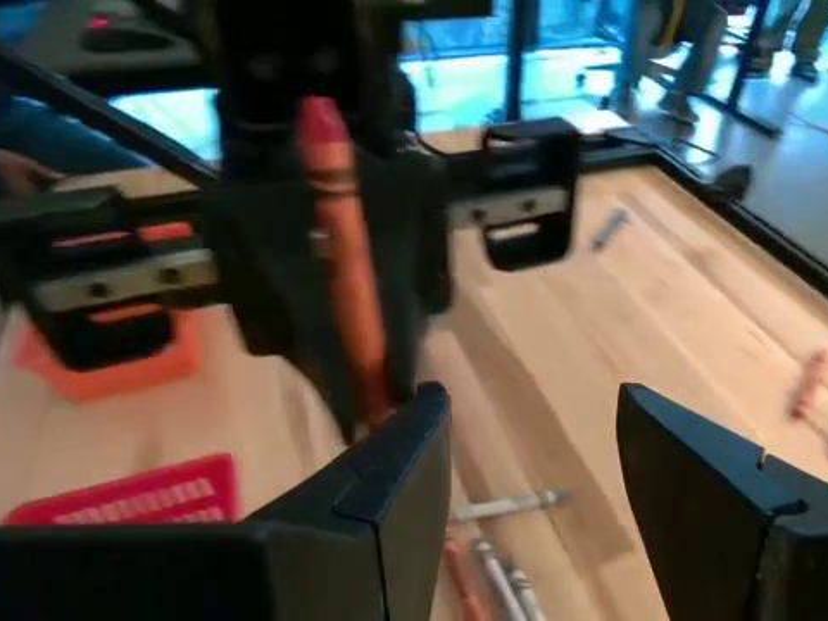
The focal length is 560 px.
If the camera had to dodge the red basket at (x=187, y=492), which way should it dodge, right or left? Right
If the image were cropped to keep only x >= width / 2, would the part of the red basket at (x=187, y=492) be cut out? Yes
